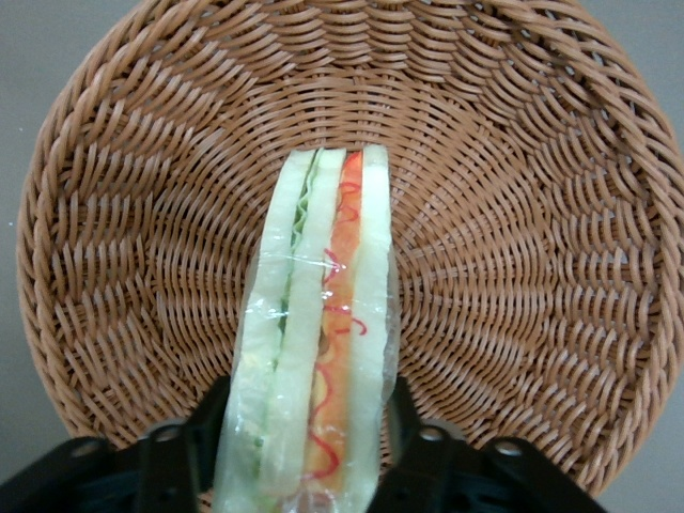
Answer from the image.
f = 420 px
1. Give me the range from the camera to the point at x=594, y=88.
0.155 m, roughly.
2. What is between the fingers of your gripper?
A plastic-wrapped sandwich is between the gripper's fingers.
3. Pick the farther one: the basket located at x=513, y=214 or the point at x=217, y=438.
The basket located at x=513, y=214, it's more distant.
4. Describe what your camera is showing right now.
A black gripper is around a sandwich in clear plastic wrapping, above a round brown wicker basket on a grey surface.
5. What's the distance to the sandwich located at x=317, y=342 from the camera position?
It's about 0.139 m away.
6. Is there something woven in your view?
Yes, there is.
7. What is the distance between the sandwich located at x=317, y=342 and the basket located at x=513, y=214, measured point to point?
About 0.127 m.
